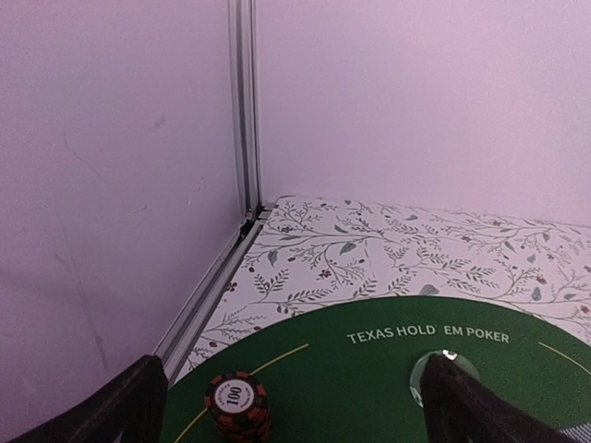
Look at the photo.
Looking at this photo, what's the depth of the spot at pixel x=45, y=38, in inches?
~5in
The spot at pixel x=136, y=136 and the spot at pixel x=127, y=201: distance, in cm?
~6cm
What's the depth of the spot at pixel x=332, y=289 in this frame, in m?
~0.33m
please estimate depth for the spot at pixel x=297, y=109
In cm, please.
~46cm
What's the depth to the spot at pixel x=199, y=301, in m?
~0.36m
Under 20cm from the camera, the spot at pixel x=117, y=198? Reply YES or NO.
NO
